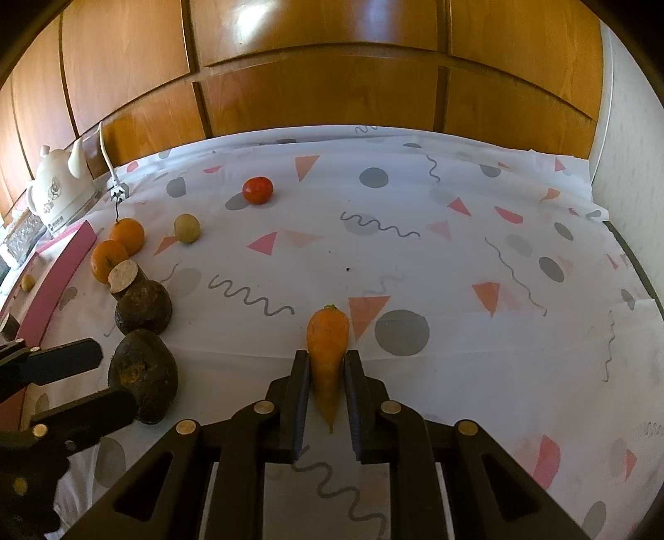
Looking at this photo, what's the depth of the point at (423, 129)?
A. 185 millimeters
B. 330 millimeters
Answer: B.
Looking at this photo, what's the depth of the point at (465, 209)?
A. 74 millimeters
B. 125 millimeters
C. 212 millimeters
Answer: C.
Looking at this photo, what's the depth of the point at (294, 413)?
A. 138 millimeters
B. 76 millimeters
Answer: B.
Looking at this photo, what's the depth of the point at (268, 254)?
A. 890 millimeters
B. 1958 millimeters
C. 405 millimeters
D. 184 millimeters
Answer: D.
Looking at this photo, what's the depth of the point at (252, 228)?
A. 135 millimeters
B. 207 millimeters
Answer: B.
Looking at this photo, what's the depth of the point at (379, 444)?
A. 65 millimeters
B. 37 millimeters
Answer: A.
